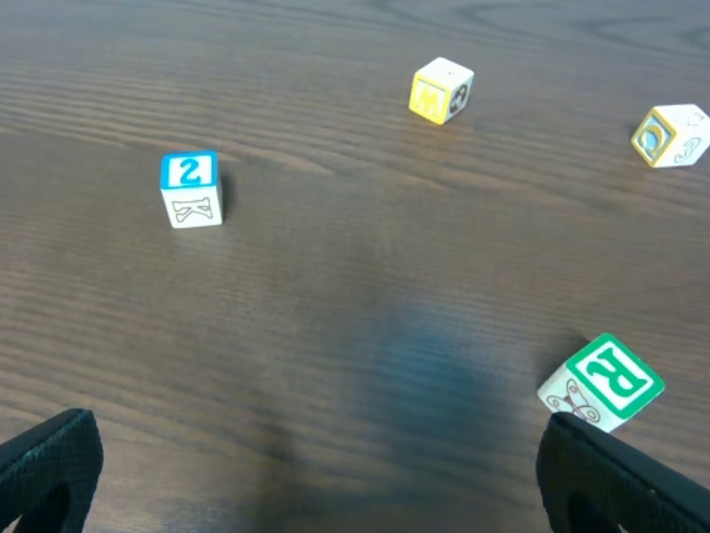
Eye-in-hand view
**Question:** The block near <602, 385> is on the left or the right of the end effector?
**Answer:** Right for the block near <602, 385>.

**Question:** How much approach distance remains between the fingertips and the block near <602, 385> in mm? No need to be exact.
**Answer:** Something like 80 millimetres.

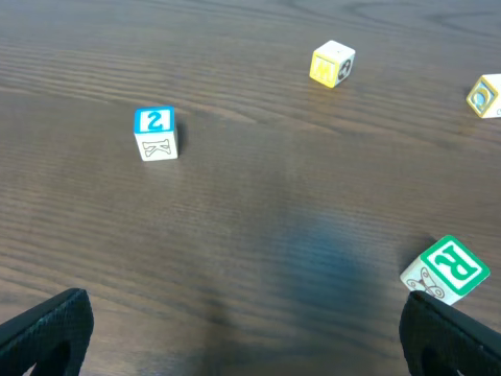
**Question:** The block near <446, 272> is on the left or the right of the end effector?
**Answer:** Right for the block near <446, 272>.

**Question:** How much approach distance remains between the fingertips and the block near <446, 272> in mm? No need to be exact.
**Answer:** Something like 80 millimetres.

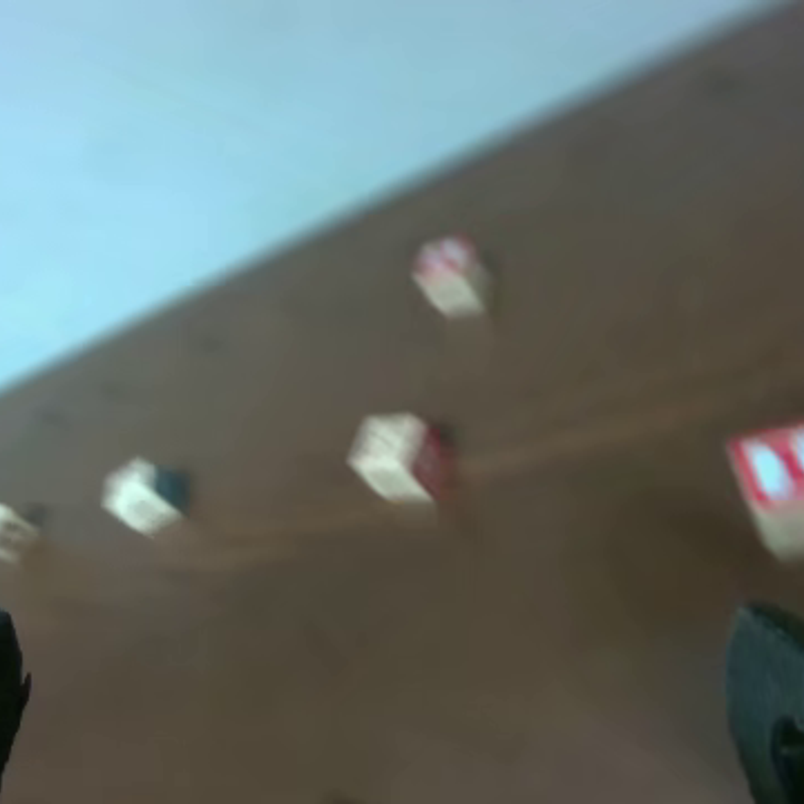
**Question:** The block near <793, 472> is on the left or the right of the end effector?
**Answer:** Right for the block near <793, 472>.

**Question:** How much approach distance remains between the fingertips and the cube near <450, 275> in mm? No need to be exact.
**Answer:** Something like 358 millimetres.

